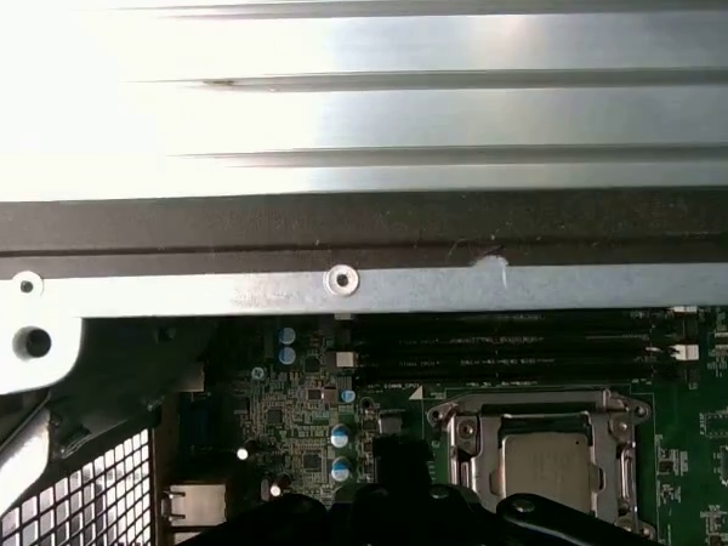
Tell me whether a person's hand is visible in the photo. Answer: No, there is no person's hand in view.
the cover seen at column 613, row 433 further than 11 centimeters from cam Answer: yes
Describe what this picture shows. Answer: A ridged silver metal panel fills the upper part of the view, and below it is a green computer motherboard with black memory slots, a processor in a metal socket frame, and dark gripper parts at the bottom edge.
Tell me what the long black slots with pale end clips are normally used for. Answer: They are normally used to hold memory modules and connect them to the motherboard.
